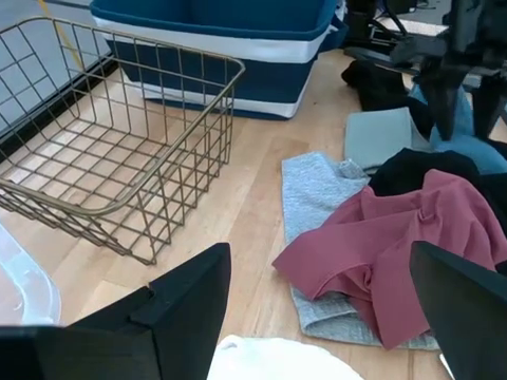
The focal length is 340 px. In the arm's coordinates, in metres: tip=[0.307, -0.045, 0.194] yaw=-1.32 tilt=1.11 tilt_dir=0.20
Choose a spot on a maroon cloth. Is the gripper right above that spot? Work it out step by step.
Maroon cloth: pixel (349, 258)
Spot straight below the gripper: (286, 371)
Error right in the picture ≈ 0.052 m
Error up in the picture ≈ 0.092 m
Picture right, in the arm's axes = (cos(yaw), sin(yaw)) = (cos(-1.32), sin(-1.32)) = (0.248, -0.969)
Picture up, in the arm's axes = (-sin(yaw), cos(yaw)) = (0.969, 0.248)
Move = error right × picture right + error up × picture up = 0.052 × (0.248, -0.969) + 0.092 × (0.969, 0.248) = (0.102, -0.028) m
Target = tip + move = (0.307, -0.045) + (0.102, -0.028) = (0.409, -0.073) m
Distance to move = √(0.102² + (-0.028)²) = 0.106 m
Lined up (within 0.02 m)? 0.106 ≥ 0.02, so no
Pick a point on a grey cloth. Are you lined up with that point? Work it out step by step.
Grey cloth: pixel (322, 181)
Spot straight below the gripper: (286, 371)
Error right in the picture ≈ 0.046 m
Error up in the picture ≈ 0.215 m
Picture right, in the arm's axes = (cos(yaw), sin(yaw)) = (cos(-1.32), sin(-1.32)) = (0.248, -0.969)
Picture up, in the arm's axes = (-sin(yaw), cos(yaw)) = (0.969, 0.248)
Move = error right × picture right + error up × picture up = 0.046 × (0.248, -0.969) + 0.215 × (0.969, 0.248) = (0.220, 0.009) m
Target = tip + move = (0.307, -0.045) + (0.220, 0.009) = (0.527, -0.036) m
Distance to move = √(0.220² + 0.009²) = 0.220 m
Lined up (within 0.02 m)? 0.220 ≥ 0.02, so no
